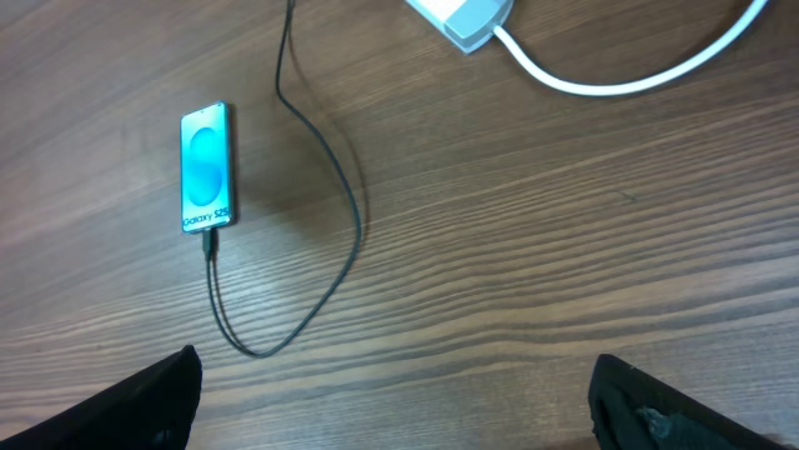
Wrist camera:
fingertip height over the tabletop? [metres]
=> 0.257
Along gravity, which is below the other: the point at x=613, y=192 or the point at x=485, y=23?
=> point at x=613, y=192
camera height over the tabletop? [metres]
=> 0.351
